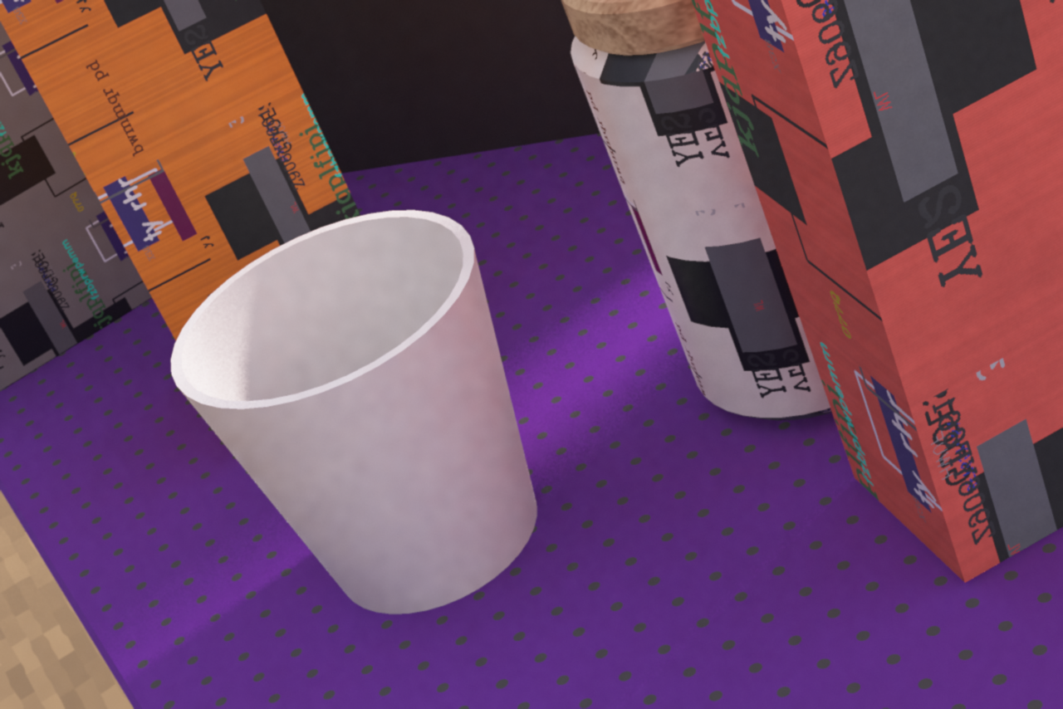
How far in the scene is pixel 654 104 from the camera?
50.5 centimetres

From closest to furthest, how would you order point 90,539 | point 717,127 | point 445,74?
point 717,127
point 90,539
point 445,74

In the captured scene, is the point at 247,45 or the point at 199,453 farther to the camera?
the point at 199,453

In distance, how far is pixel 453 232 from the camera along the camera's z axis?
21.27 inches

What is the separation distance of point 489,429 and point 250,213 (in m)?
0.126

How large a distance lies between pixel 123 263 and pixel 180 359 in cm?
23.1

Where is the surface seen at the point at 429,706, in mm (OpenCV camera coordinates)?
(-26, 91, 519)

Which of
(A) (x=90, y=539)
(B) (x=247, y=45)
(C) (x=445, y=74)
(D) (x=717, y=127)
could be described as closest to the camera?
(D) (x=717, y=127)

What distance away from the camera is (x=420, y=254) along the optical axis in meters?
0.561

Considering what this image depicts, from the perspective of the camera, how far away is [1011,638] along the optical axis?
0.467 m

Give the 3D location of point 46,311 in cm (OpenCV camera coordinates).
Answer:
(-18.0, -1.6, 74.7)

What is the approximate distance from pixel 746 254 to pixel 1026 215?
0.096 meters

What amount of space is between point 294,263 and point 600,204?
0.538 ft

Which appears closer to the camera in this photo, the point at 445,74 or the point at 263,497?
the point at 263,497

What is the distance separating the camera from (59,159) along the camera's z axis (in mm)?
730

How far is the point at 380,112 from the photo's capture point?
77.2 cm

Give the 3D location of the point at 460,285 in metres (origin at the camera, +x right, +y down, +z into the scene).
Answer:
(-0.018, -0.018, 0.515)

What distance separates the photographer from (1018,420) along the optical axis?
0.471 m

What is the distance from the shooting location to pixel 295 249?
22.37 inches

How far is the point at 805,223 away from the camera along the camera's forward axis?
1.515 ft

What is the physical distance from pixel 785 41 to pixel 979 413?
10.7 cm

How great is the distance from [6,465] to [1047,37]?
1.359 ft

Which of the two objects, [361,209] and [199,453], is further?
[361,209]
